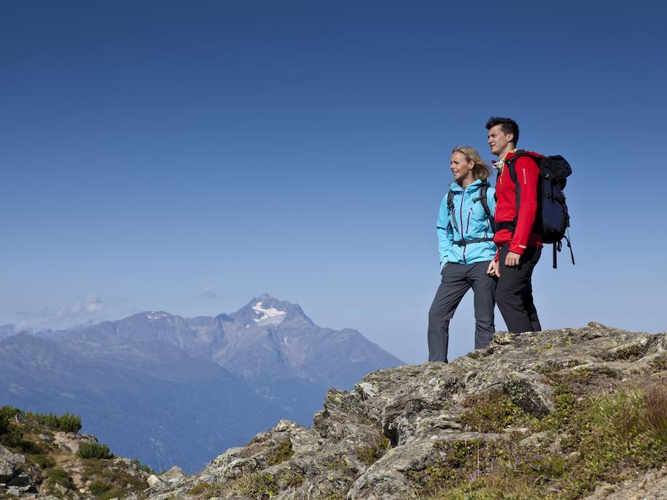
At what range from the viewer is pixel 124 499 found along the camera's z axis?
10574 millimetres

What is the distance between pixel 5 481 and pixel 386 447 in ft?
38.5

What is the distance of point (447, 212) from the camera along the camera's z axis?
10.0 metres

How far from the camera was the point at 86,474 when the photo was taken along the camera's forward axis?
1683cm

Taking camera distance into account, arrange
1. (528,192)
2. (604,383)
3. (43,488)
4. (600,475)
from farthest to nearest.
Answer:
(43,488) > (528,192) > (604,383) > (600,475)

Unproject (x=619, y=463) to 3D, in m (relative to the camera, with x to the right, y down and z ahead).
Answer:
(2.70, 2.01, 5.09)

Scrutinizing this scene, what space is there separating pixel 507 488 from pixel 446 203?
5848 millimetres

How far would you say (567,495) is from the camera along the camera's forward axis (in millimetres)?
4902

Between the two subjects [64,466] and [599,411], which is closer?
[599,411]

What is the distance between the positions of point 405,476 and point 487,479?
0.94 m

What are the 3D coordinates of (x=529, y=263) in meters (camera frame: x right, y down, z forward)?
(3.07, 0.21, 8.45)

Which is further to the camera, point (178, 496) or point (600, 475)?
point (178, 496)

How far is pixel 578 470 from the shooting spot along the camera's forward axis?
5.19 m

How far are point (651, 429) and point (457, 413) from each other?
235cm

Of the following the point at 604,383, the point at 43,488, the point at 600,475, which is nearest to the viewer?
the point at 600,475

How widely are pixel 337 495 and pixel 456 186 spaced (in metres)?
5.78

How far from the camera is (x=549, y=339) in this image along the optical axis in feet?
28.6

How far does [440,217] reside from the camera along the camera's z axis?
10178 mm

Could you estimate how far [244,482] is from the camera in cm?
822

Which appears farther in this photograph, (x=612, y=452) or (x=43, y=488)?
(x=43, y=488)

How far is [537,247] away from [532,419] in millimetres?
3009

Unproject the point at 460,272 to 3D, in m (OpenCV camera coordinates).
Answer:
(2.28, 0.41, 9.66)

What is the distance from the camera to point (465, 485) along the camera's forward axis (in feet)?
17.7
